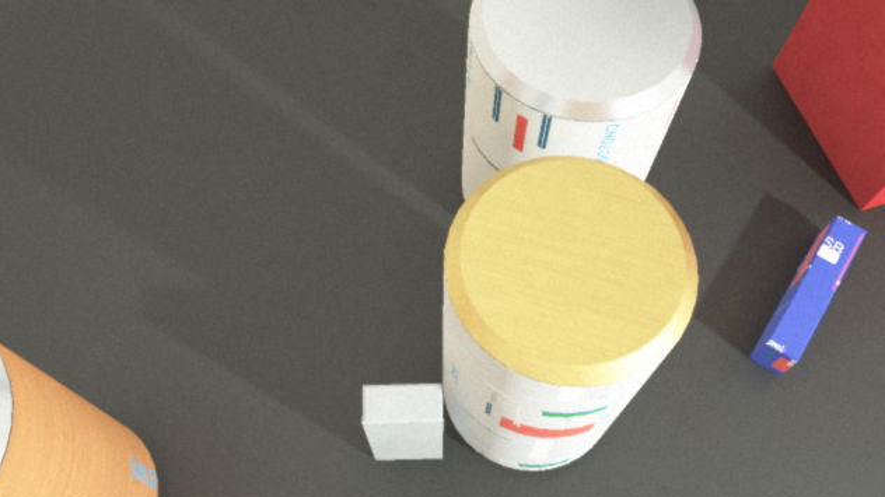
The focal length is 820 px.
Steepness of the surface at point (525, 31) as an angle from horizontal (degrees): 0
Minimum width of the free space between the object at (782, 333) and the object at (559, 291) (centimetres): 5.6
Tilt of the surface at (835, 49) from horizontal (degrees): 90
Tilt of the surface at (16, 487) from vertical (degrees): 0
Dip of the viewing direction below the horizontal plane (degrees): 65
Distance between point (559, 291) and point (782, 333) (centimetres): 14.4
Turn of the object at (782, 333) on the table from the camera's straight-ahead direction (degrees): 34
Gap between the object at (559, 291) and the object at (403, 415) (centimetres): 0.4
